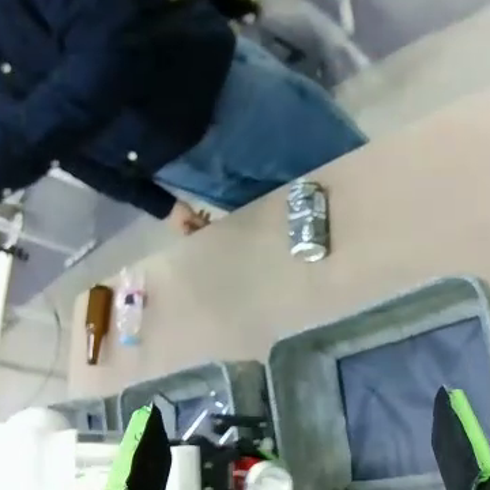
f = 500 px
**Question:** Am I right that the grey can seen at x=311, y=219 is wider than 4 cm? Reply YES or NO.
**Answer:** YES

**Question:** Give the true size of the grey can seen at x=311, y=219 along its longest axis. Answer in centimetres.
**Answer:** 12.1 cm

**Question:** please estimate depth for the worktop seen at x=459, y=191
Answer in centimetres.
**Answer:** 59.7 cm

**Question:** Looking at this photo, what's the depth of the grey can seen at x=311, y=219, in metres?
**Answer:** 0.713 m

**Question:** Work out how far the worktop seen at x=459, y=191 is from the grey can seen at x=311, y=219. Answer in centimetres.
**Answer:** 21.8 cm

